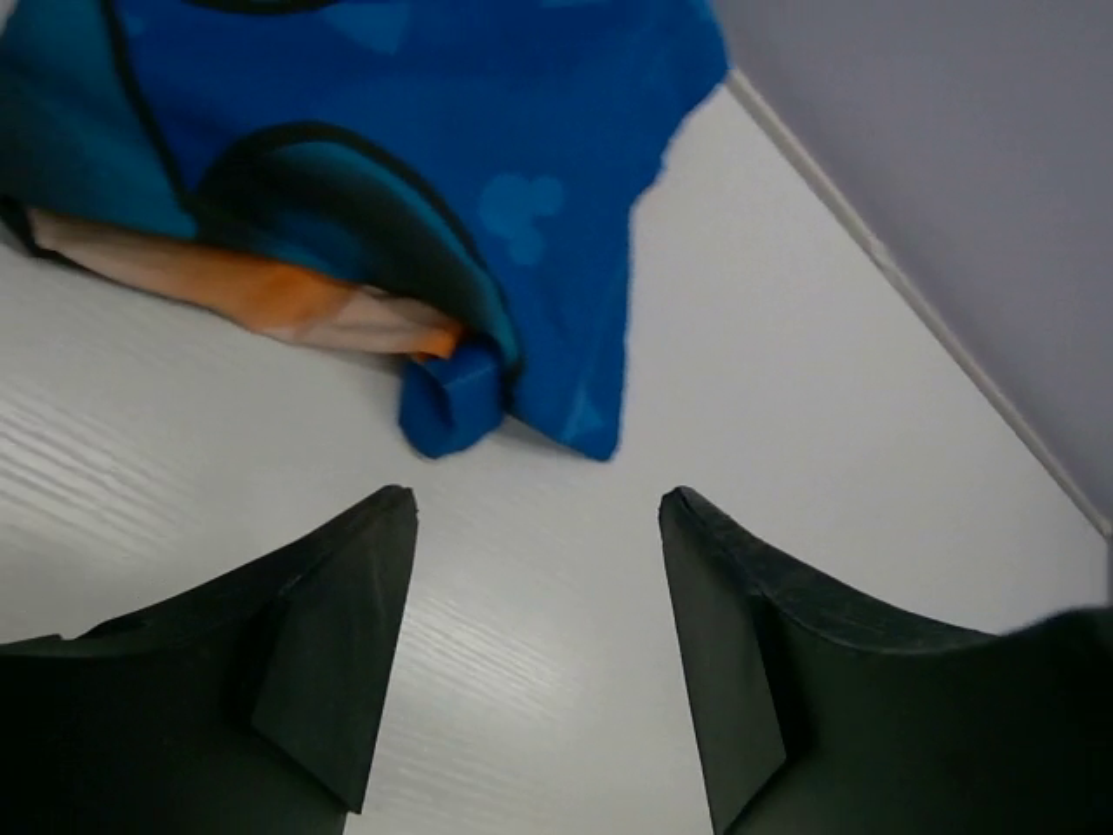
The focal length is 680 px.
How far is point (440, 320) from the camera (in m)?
0.259
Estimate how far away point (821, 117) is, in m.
0.489
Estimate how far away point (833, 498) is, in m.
0.450
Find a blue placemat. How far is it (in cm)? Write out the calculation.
Location: (433, 176)
Edges: (14, 230), (630, 230)
Apparent size = 630 - 14 = 616 px
True size ≈ 22.0 cm
Depth = focal length × true size / apparent size = 680 × 22.0 / 616 = 24.3 cm
